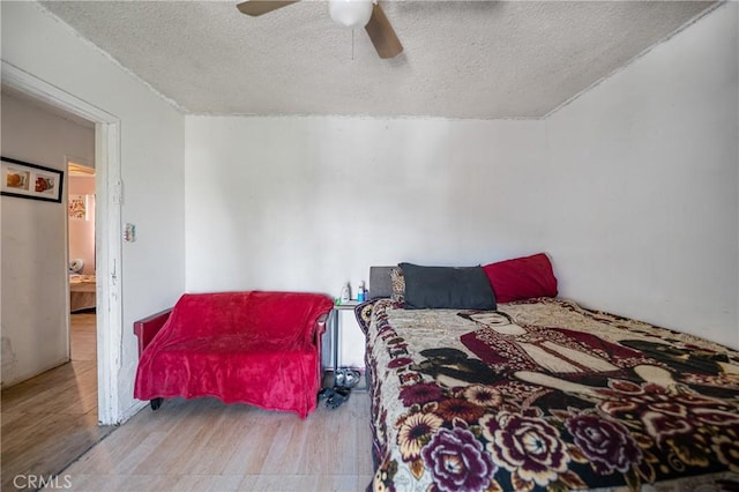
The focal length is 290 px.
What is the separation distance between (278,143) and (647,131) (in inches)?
110

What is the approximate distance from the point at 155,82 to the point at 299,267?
184 centimetres

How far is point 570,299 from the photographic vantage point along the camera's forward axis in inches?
97.9

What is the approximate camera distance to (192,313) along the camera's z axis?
242 centimetres

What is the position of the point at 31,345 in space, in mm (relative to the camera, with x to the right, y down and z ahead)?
(-3017, 892, 2596)

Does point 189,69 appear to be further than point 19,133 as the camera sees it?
No

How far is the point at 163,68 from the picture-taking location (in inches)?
79.9

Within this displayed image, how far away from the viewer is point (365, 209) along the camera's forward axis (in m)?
2.79

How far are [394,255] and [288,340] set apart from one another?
1215 mm

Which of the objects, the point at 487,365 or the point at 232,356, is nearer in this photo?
the point at 487,365

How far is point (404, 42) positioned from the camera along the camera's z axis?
173 centimetres

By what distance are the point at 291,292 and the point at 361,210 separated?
1.01m

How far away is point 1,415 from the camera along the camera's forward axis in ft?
6.59

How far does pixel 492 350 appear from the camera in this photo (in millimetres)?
1391

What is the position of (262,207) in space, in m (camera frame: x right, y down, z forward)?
(-1.02, -0.37, 2.77)

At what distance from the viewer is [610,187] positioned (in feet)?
6.89

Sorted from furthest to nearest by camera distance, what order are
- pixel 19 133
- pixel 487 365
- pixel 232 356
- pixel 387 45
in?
1. pixel 19 133
2. pixel 232 356
3. pixel 387 45
4. pixel 487 365

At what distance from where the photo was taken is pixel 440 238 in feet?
9.27

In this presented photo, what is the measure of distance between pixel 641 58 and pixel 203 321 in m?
3.66

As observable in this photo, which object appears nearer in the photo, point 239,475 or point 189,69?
point 239,475

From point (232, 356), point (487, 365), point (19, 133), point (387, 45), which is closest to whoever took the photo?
point (487, 365)

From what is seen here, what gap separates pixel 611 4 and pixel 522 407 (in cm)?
193

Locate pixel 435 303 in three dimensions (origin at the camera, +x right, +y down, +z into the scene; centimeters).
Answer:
(51, 44, 222)
